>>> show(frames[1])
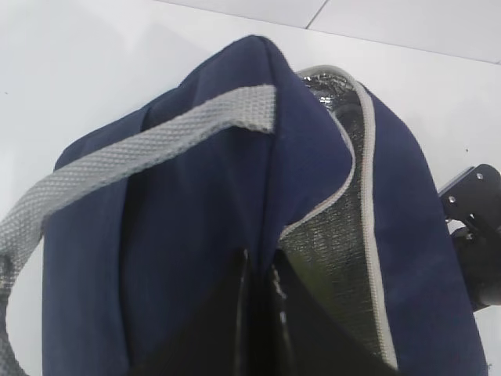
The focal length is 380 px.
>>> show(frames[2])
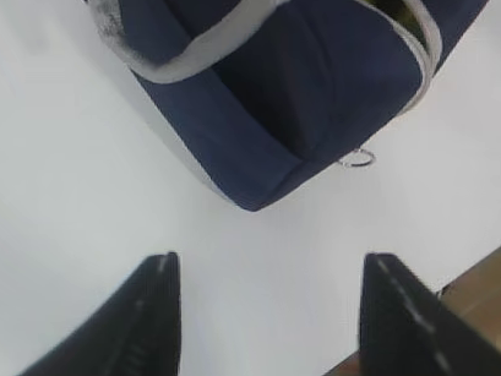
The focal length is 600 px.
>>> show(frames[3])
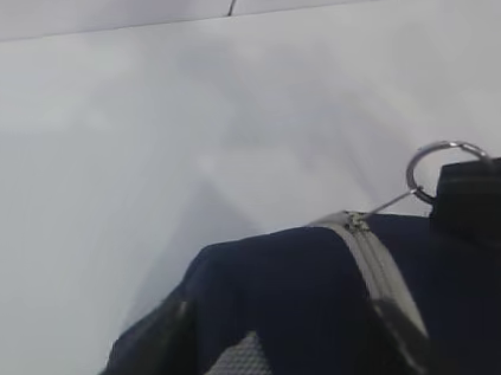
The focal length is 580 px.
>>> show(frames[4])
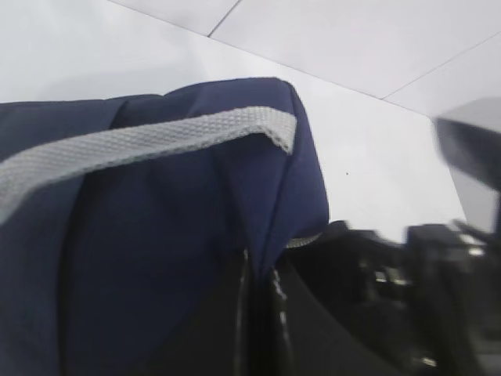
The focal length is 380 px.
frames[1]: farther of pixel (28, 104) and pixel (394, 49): pixel (394, 49)
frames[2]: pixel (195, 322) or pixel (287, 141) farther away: pixel (195, 322)
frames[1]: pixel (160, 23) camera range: 44 cm
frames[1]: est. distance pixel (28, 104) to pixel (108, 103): 7 cm
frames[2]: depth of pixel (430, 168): 49 cm
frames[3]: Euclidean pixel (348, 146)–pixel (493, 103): 18 cm
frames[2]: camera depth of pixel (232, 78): 32 cm
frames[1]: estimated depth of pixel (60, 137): 35 cm
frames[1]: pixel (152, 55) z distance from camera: 42 cm
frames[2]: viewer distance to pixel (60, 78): 45 cm
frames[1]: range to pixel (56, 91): 36 cm
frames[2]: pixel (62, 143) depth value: 44 cm
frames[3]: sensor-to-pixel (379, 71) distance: 56 cm
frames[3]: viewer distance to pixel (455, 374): 9 cm
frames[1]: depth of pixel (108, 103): 38 cm
